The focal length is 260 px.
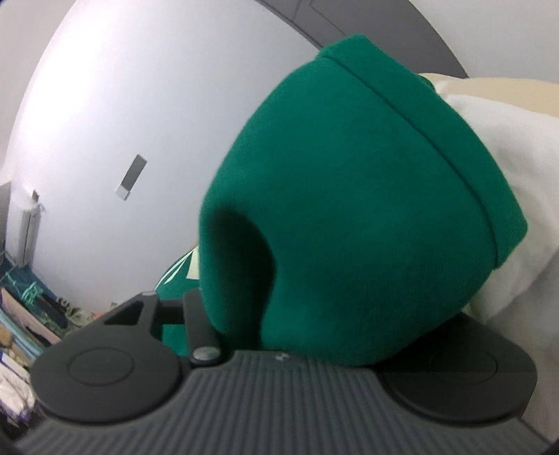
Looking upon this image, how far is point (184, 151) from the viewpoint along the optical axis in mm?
1355

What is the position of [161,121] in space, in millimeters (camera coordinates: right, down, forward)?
(-686, -550, 1283)

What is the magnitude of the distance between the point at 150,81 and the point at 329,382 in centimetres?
160.1

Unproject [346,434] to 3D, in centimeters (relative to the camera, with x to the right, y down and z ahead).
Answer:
(1.2, 4.0, 3.4)

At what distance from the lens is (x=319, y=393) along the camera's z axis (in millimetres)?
46

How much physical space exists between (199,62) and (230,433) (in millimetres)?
1534

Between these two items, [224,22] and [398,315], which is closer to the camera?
[398,315]

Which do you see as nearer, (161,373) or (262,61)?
(161,373)

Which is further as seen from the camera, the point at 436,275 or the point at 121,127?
the point at 121,127

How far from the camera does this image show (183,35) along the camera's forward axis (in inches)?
43.95

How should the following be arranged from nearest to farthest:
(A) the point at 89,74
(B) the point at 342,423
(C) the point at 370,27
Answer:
(B) the point at 342,423 → (C) the point at 370,27 → (A) the point at 89,74

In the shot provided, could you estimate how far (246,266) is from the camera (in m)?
0.065

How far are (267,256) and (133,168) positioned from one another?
5.236 ft

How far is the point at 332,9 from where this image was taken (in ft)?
2.799

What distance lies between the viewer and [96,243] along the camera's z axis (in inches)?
58.42

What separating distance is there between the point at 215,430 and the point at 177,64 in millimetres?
1566

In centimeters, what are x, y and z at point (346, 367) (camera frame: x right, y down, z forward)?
(1.6, 3.7, 5.6)

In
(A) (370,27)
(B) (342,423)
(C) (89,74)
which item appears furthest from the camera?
(C) (89,74)

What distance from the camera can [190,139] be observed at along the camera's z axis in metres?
1.336

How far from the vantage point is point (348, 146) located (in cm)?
5.7

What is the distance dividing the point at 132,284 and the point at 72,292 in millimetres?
731

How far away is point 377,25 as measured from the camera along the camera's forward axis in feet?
2.427

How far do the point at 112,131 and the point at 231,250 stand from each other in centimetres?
165.9
